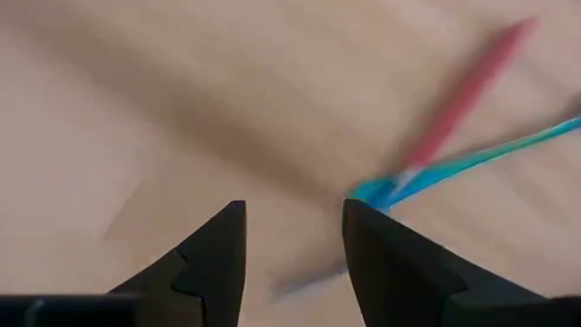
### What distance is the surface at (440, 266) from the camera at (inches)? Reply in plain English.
The depth is 2.8 inches.

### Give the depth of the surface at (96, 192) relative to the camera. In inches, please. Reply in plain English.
It's 7.6 inches away.

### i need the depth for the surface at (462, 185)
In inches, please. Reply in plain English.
8.7 inches from the camera.

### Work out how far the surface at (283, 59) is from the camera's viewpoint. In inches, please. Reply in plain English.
About 7.9 inches from the camera.

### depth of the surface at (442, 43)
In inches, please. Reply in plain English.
I'd estimate 8.3 inches.

